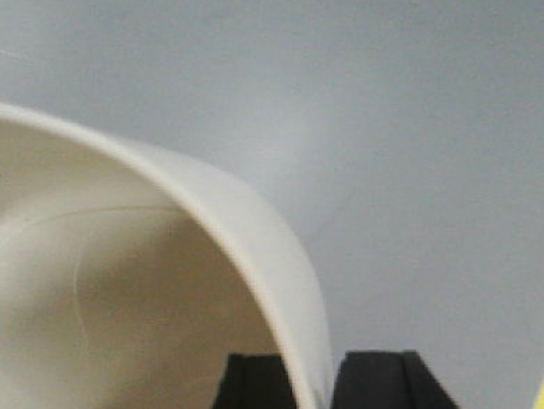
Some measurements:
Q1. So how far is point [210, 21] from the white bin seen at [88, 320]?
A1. 155 cm

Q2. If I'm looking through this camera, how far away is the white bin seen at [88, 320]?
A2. 19 cm

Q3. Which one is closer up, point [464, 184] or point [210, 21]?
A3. point [464, 184]

